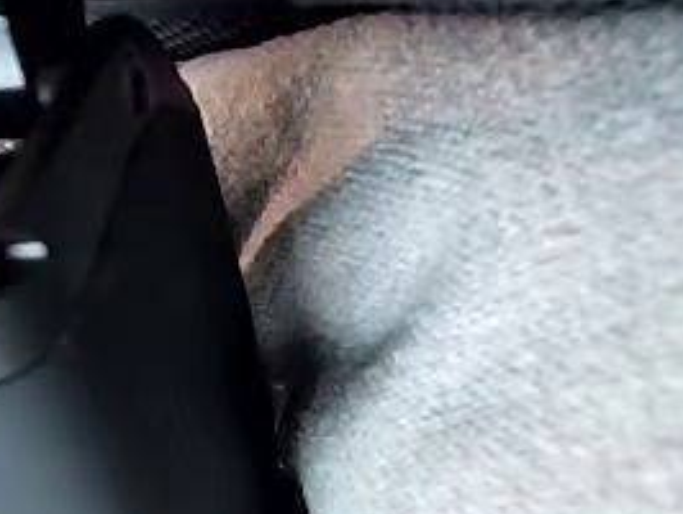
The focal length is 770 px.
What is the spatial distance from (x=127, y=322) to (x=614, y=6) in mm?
52

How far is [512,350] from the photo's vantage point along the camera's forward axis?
0.228 feet

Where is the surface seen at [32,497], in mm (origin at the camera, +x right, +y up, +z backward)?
(-24, -19, -59)

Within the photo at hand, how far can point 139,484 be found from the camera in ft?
0.203

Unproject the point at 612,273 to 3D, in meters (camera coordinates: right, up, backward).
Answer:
(0.024, -0.002, -0.067)

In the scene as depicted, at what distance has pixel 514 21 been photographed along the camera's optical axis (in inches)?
2.96

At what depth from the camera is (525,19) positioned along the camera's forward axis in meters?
0.075

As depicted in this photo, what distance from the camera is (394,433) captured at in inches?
2.89

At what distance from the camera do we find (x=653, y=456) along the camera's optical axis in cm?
6.2

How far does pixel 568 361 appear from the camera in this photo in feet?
0.220

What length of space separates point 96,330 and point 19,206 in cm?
1.0

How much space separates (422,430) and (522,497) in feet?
0.036

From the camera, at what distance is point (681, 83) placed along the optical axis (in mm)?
69

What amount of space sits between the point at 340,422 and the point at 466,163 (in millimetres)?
29

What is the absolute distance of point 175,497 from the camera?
0.065 m

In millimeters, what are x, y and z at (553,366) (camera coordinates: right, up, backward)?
(19, -10, -67)
